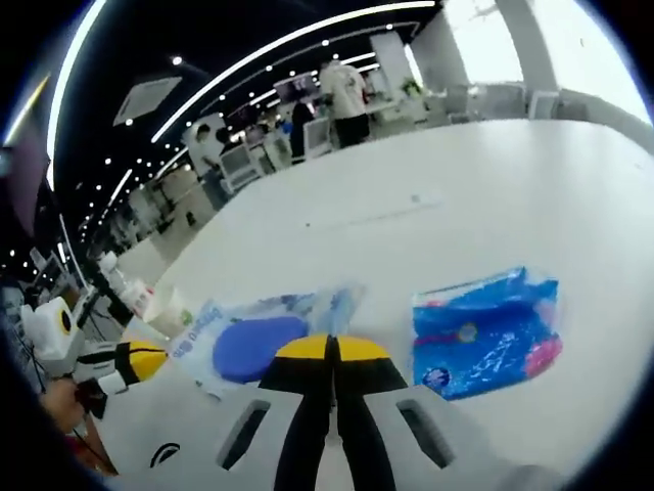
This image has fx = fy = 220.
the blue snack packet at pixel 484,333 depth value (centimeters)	12.4
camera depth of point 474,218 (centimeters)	24.8
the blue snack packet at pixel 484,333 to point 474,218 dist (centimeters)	17.9
